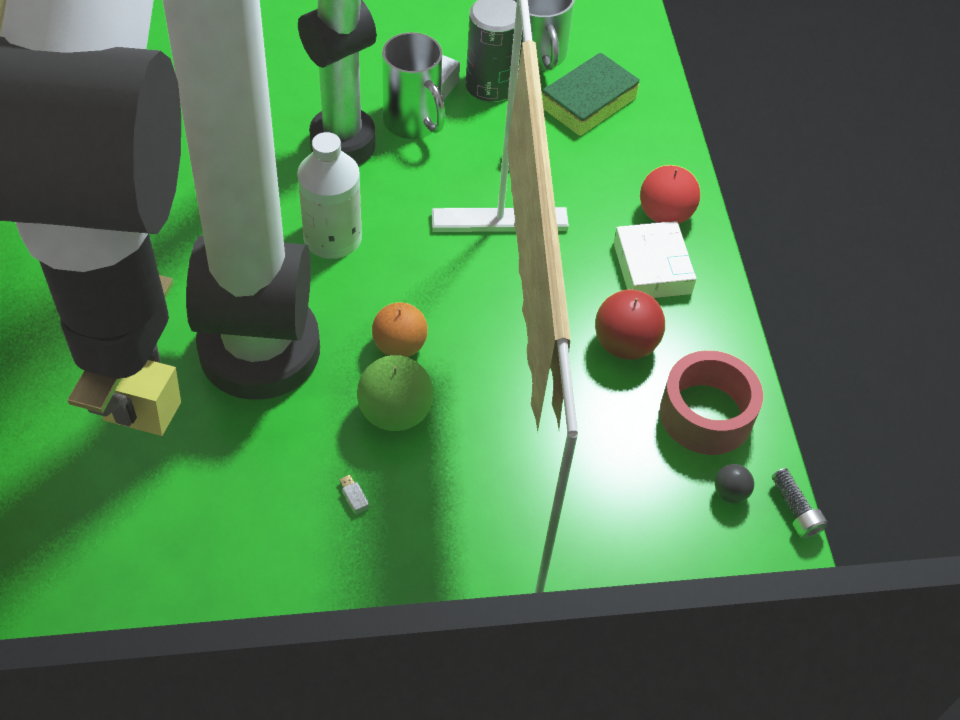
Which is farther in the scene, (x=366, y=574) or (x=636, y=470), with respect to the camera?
(x=636, y=470)

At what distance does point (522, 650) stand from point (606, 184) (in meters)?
0.818

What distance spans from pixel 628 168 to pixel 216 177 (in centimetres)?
61.8

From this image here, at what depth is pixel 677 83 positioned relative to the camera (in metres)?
1.650

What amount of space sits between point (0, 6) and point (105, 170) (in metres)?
1.018

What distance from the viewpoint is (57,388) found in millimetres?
1328

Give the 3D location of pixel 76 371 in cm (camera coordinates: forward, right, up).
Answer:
(134.1, -43.0, -1.2)

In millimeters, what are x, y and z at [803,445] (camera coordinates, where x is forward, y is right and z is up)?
(2073, 532, -141)

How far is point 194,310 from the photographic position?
123.8cm

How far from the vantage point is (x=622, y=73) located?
5.278 feet

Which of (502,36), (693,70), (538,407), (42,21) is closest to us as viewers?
(42,21)

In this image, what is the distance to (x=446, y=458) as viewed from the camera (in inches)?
51.29

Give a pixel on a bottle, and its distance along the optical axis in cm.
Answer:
(330, 199), 136.8 cm

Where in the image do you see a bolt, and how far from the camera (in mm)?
(799, 506), 1267 mm

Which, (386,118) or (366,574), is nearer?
(366,574)

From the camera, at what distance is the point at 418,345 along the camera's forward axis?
1346mm

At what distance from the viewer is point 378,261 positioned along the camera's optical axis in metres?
1.450

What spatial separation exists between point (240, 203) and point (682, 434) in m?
0.512

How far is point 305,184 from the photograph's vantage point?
4.482 ft
